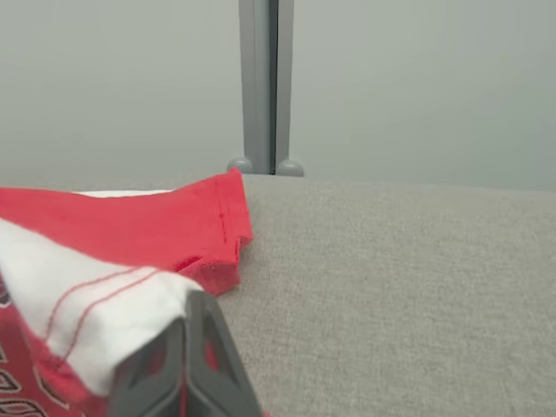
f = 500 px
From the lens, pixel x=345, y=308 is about 24 centimetres away.
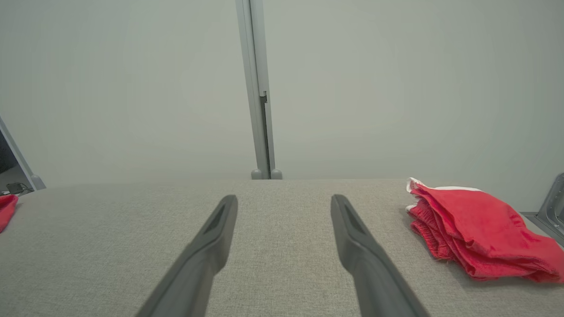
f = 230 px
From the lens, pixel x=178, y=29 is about 67 centimetres away.
